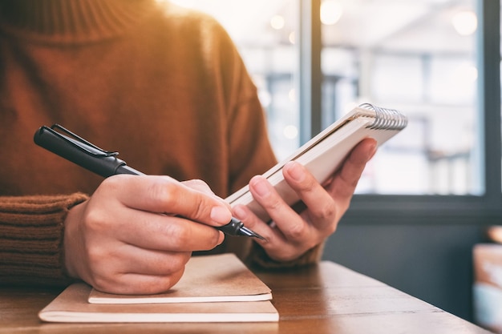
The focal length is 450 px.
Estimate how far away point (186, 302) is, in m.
0.44
